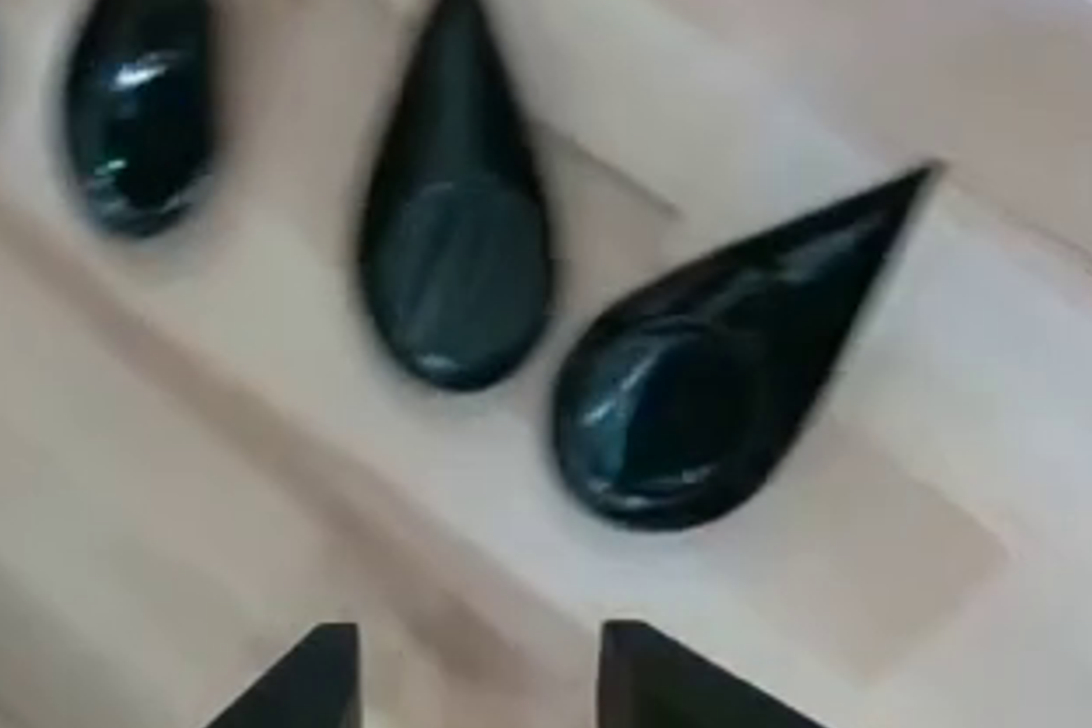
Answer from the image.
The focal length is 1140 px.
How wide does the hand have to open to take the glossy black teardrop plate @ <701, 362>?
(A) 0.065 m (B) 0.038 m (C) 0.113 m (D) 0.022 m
B
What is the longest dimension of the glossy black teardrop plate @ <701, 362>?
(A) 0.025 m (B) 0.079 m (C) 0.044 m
B
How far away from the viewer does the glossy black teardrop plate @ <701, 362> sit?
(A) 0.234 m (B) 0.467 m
A
